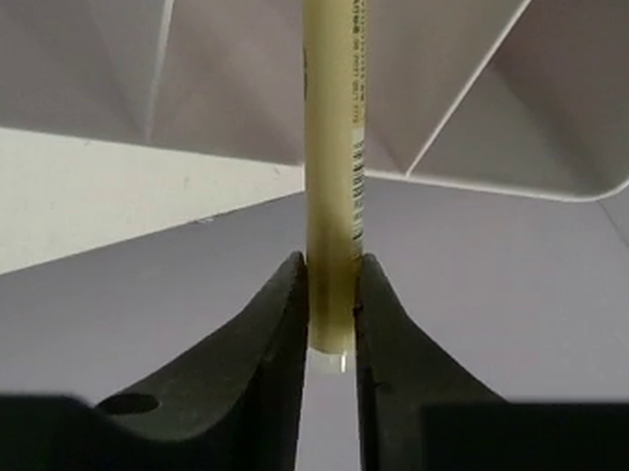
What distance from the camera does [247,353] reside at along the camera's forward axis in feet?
0.315

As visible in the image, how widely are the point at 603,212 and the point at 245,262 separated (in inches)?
12.21

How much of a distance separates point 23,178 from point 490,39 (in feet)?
0.770

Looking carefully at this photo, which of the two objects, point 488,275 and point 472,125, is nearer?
point 472,125

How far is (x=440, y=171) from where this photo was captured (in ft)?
0.526

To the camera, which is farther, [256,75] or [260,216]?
[260,216]

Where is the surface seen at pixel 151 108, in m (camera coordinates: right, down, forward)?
(-0.030, -0.023, 0.134)

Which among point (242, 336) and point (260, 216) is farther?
point (260, 216)

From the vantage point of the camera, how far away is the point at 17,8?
149 millimetres

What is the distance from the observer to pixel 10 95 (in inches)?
5.51

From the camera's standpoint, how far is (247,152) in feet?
0.488

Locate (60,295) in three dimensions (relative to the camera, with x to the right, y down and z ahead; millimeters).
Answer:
(-146, 34, 433)

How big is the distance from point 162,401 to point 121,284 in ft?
1.253

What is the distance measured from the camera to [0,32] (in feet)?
0.477

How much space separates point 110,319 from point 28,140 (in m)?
0.177

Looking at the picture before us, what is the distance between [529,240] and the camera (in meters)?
0.557

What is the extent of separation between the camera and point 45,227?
34.5cm

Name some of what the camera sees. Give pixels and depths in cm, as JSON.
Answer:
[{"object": "thin pale yellow pen", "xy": [333, 101], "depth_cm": 11.5}, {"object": "white divided containers", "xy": [10, 6], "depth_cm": 14.9}]
